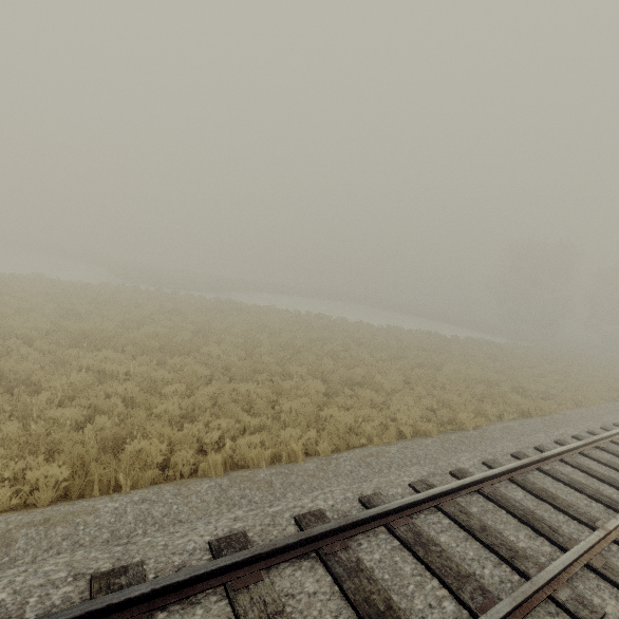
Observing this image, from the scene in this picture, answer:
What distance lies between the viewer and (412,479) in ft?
18.6

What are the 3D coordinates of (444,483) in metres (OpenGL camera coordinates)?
(2.32, -3.00, -5.68)

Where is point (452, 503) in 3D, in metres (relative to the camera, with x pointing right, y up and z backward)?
(2.19, -2.97, -5.04)

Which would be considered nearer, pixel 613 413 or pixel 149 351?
pixel 149 351

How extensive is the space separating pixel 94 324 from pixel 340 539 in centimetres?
1237

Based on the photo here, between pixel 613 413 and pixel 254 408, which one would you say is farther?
pixel 613 413

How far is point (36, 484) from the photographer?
4.99 meters

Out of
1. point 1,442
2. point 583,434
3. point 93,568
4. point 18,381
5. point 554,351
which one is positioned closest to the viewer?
point 93,568

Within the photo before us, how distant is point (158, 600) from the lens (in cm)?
296

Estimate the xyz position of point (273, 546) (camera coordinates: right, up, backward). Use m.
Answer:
(-0.38, -2.52, -3.54)

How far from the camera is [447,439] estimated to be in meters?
7.79

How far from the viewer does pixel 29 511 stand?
4142 millimetres

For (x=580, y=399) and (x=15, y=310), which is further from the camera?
(x=580, y=399)

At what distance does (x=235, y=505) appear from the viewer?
4592 mm

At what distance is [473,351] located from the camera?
22.5 metres

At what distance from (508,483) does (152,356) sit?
1052 cm

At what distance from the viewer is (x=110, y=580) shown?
310 centimetres

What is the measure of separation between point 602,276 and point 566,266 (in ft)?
23.8

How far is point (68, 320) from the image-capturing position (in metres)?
13.7

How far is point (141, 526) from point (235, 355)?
844 cm

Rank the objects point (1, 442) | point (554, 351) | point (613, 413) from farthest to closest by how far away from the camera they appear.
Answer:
point (554, 351) → point (613, 413) → point (1, 442)
